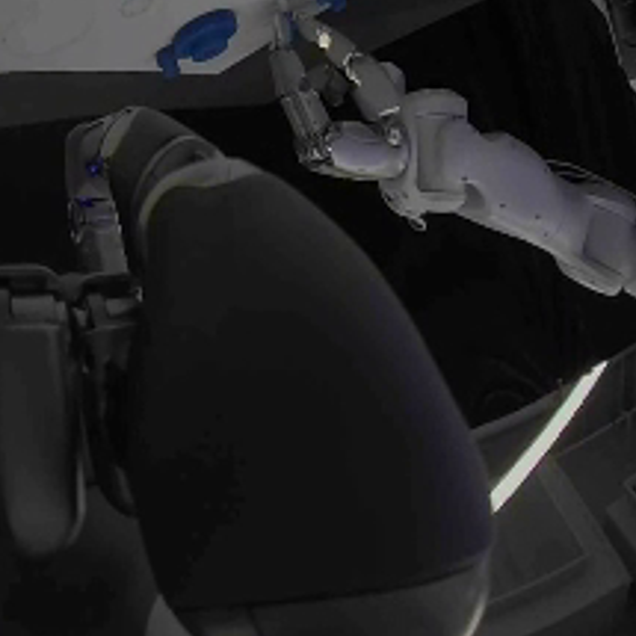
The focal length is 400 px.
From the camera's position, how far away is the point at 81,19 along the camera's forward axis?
185mm

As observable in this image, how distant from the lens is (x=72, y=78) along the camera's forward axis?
0.266 metres

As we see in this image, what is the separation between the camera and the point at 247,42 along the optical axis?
0.389m

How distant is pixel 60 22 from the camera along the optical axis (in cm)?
17.5

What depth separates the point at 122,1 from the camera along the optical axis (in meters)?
0.194

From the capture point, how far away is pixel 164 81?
39.6 cm

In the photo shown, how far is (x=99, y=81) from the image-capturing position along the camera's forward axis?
0.998ft

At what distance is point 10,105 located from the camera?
242 millimetres
